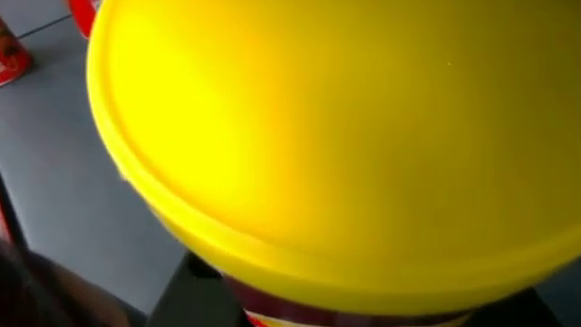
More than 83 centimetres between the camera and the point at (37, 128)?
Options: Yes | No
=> No
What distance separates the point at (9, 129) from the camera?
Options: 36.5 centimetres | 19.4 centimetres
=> 36.5 centimetres
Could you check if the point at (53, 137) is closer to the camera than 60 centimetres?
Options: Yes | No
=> Yes
